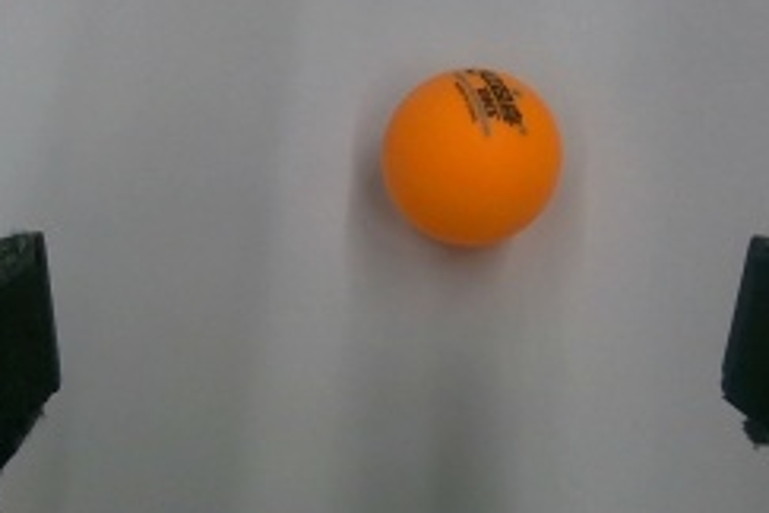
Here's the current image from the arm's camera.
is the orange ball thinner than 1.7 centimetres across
Nope.

